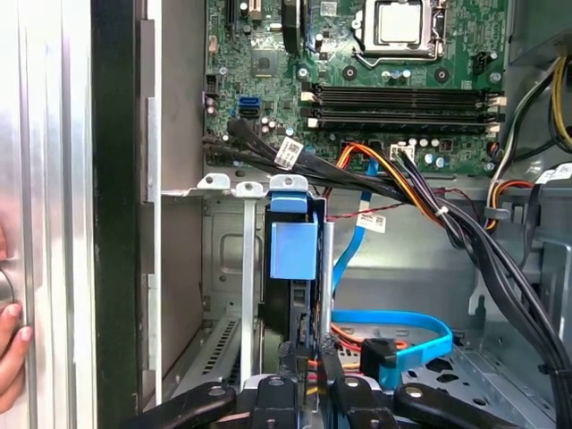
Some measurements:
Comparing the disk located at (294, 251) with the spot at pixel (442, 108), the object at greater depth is the spot at pixel (442, 108).
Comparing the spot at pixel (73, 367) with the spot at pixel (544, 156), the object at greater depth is the spot at pixel (73, 367).
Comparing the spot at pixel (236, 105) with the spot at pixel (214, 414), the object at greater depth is the spot at pixel (236, 105).
